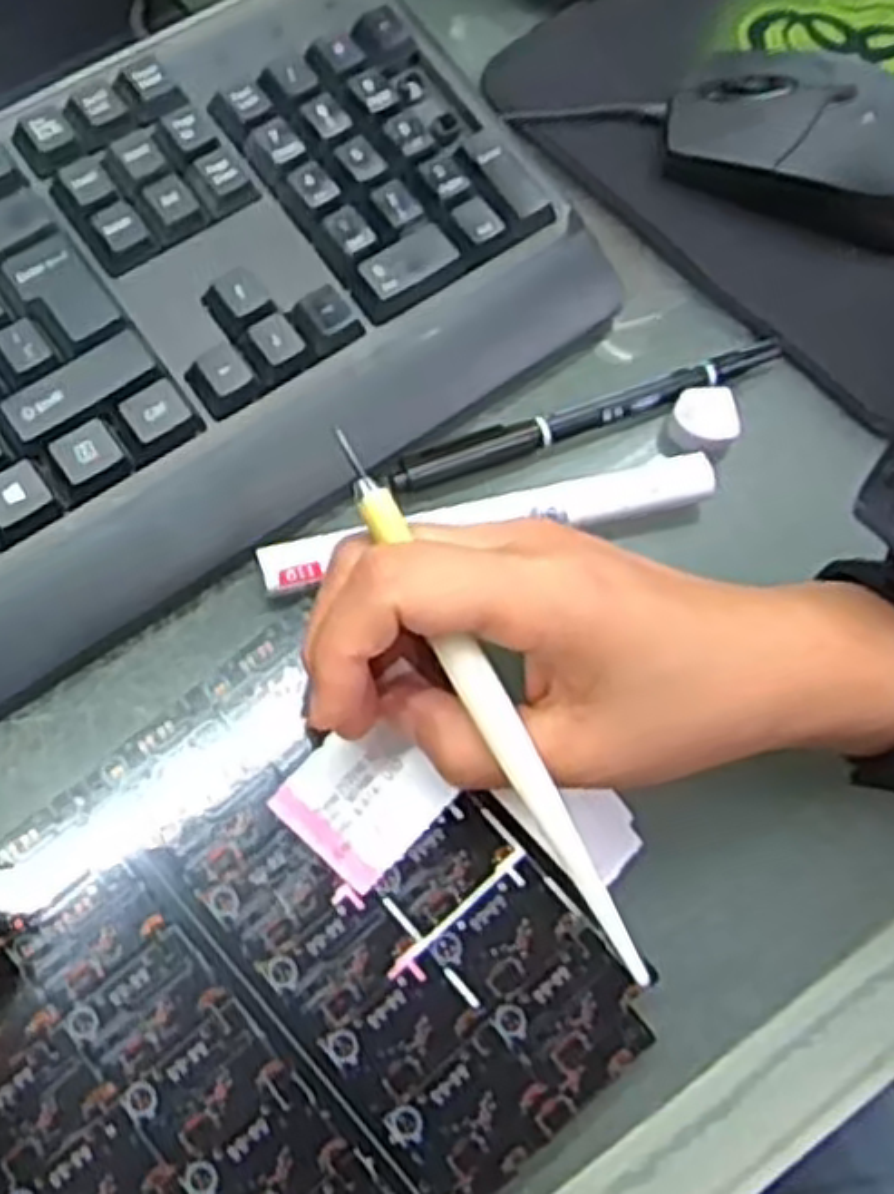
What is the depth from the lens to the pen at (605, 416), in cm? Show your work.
Opposite edges: (384, 482), (782, 352)
Actual span parallel to the image plane ≈ 13.7 cm
Apparent span = √((782 - 384)² + (482 - 352)²) = 419 px
Focal length ≈ 1210 px
Depth = focal length × actual span / apparent span = 1210 × 13.7 / 419 = 39.6 cm
